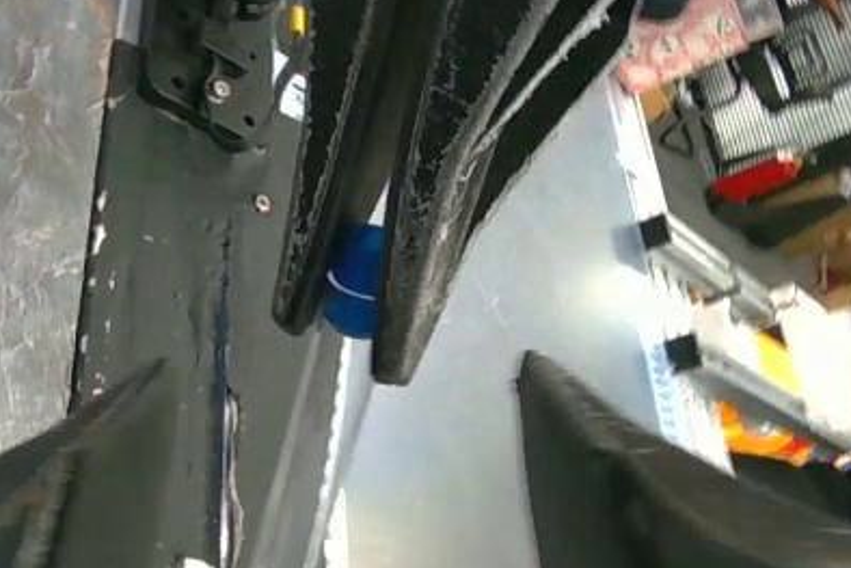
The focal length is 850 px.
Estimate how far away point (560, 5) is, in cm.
12.3
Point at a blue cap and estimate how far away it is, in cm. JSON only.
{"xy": [355, 275], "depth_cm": 12.8}
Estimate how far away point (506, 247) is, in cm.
54.8
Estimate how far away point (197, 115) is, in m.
0.373
